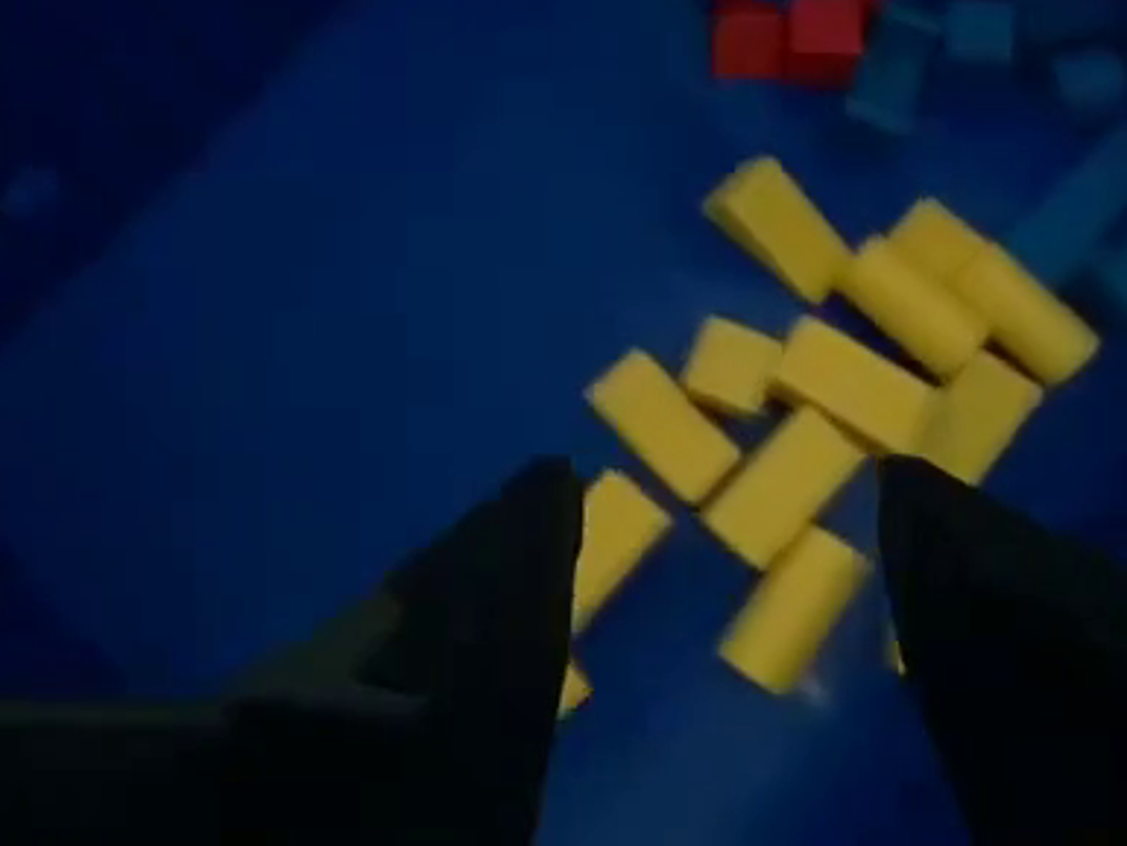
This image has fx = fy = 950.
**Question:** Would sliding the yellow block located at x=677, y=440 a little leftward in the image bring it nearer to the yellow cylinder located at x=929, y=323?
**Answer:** No.

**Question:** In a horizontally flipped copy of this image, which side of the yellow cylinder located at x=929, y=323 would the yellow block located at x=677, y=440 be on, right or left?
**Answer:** Right.

